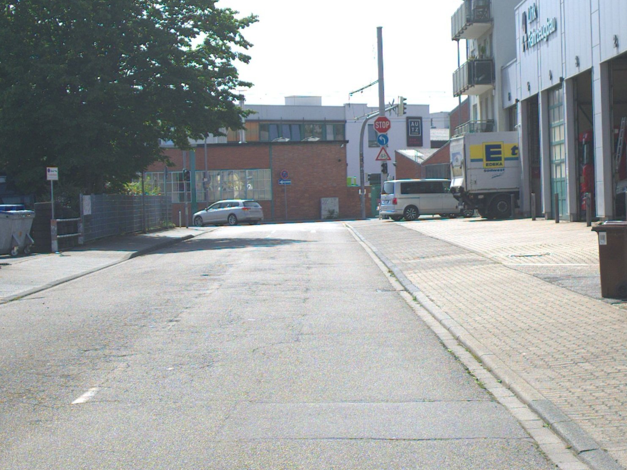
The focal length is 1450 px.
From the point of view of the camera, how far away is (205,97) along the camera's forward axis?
50712 mm

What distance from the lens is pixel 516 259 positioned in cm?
2693

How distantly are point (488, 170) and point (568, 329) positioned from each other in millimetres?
45709

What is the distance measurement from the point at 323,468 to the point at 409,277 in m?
17.3

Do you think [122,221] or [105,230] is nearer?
[105,230]

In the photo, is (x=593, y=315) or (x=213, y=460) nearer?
(x=213, y=460)

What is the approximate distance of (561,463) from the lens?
8238mm

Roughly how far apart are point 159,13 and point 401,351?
37.8 meters

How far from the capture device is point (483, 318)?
16.7m

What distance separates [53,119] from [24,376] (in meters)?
38.3

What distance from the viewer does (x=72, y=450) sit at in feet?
28.7

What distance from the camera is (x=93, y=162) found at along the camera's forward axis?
2147 inches

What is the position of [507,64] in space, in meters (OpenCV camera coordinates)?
(8.69, -7.56, 64.64)

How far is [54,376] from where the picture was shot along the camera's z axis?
1249cm

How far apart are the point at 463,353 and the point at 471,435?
4.69 m

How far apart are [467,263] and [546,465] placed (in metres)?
19.1

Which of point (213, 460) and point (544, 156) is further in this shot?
point (544, 156)

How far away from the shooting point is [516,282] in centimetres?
2137

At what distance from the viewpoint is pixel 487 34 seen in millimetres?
72448

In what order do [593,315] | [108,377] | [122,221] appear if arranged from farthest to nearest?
[122,221] > [593,315] > [108,377]

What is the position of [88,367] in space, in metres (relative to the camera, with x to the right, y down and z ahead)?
(-2.02, 1.18, 13.04)

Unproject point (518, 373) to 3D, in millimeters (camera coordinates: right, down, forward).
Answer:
(1702, 1139, 11967)

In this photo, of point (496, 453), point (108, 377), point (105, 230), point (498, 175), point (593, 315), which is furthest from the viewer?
point (498, 175)
